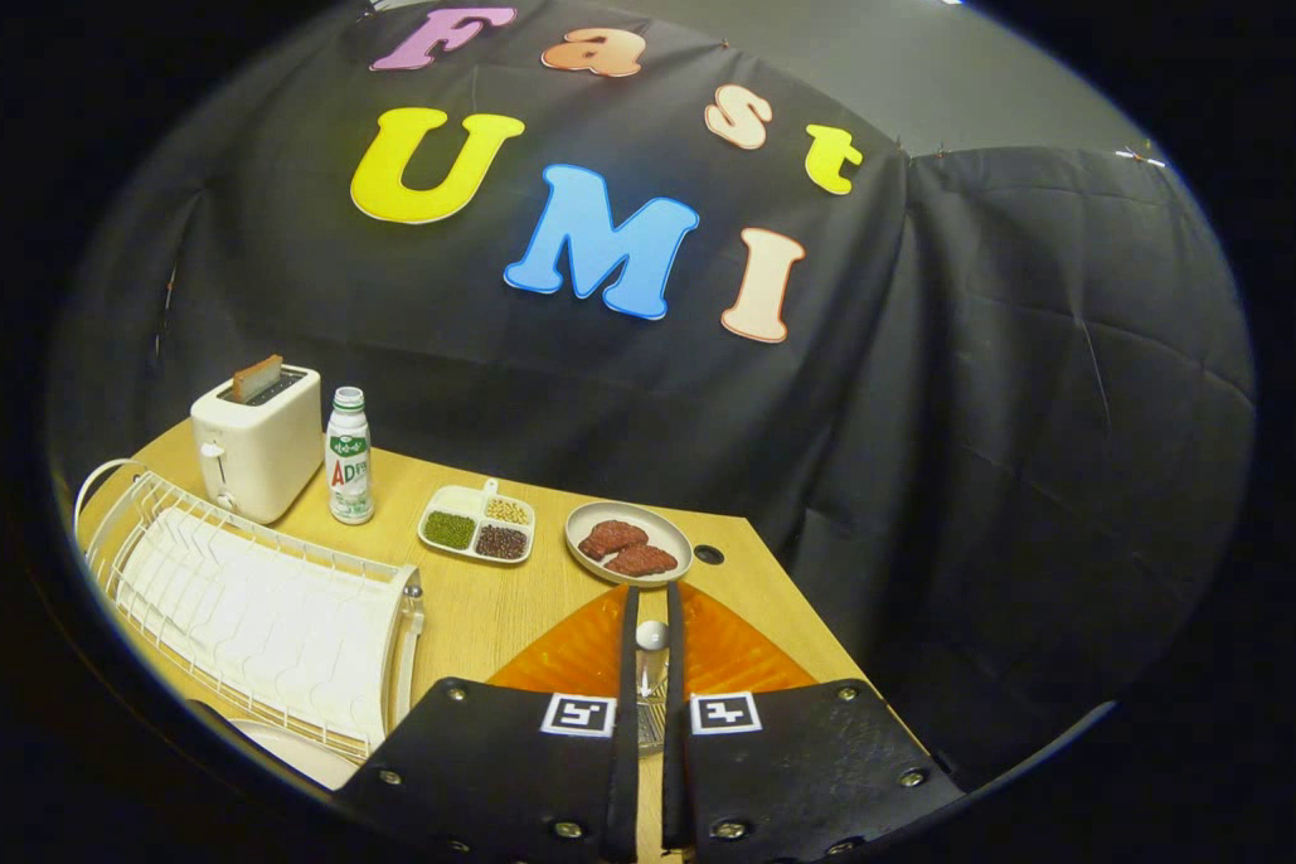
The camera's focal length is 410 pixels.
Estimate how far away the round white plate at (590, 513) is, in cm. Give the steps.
Physical size ≈ 19.5 cm
Edge pixels: (565, 529), (690, 560)
Size in the image = √((690 − 565)² + (560 − 529)²) = 129 px
Distance from the camera = focal length × physical size / size in the image = 410 × 19.5 / 129 = 62.0 cm
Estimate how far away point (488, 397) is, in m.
0.78
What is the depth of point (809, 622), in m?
0.51
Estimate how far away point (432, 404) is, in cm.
73.6
